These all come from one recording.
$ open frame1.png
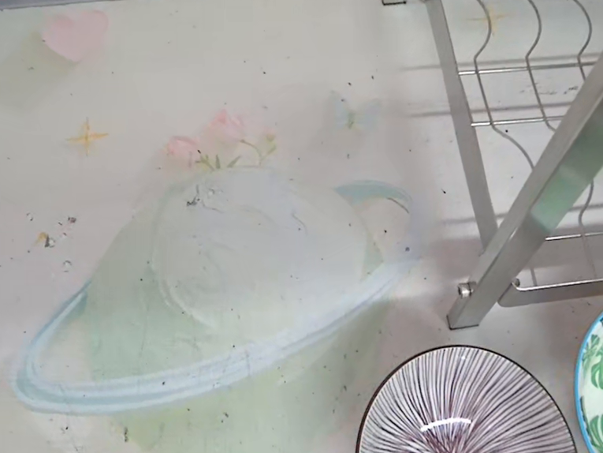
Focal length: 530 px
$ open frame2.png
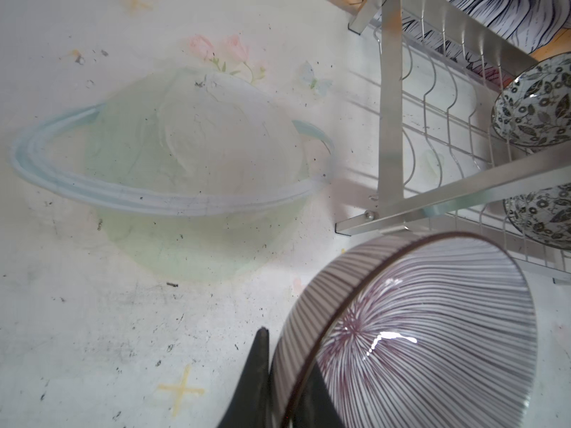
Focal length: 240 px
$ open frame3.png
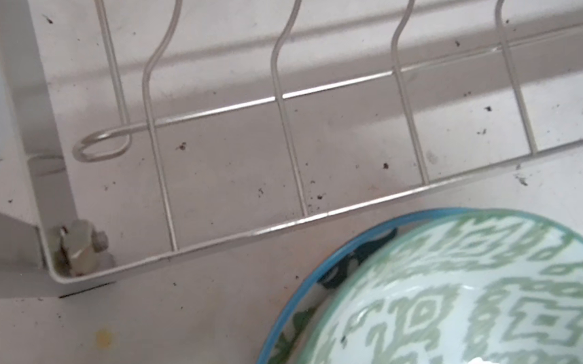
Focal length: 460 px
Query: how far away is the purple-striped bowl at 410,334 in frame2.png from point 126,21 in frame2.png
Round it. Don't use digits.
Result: thirty-two centimetres
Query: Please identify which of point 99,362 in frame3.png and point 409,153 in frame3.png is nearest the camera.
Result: point 99,362 in frame3.png
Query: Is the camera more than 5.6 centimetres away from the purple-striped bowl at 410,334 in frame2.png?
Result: yes
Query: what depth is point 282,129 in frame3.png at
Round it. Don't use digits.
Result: eighteen centimetres
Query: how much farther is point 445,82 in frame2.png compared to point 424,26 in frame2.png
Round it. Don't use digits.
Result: five centimetres
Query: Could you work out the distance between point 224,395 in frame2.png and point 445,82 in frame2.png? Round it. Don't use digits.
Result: forty-eight centimetres
